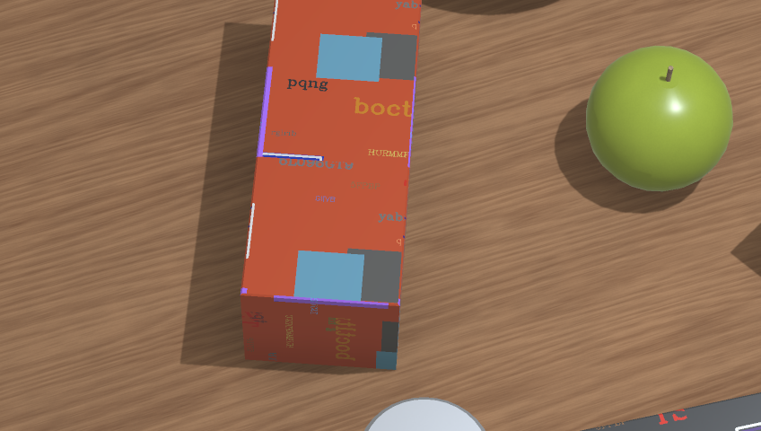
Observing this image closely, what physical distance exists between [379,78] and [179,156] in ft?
0.397

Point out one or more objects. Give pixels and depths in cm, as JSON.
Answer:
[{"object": "box", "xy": [332, 184], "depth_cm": 101.4}]

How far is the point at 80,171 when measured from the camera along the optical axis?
1093 millimetres

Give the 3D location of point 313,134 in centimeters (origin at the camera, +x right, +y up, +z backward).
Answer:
(-3.2, 3.9, -102.9)

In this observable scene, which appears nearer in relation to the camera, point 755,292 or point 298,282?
point 298,282

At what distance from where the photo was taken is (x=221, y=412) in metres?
1.022

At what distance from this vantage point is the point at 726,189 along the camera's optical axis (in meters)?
1.094

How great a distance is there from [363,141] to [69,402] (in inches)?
7.46

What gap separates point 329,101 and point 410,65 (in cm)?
4.5

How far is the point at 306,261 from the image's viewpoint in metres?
0.992

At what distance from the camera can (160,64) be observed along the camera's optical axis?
1.129m

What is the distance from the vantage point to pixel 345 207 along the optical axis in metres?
1.007

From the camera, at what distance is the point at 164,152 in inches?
43.30

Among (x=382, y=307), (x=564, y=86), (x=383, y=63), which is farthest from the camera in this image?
(x=564, y=86)

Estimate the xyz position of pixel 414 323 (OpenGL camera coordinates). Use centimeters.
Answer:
(1.7, -5.3, -105.0)

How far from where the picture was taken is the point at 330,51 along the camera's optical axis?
105.5cm

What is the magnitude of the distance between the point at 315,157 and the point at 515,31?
17.6 cm

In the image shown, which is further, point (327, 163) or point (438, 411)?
point (327, 163)
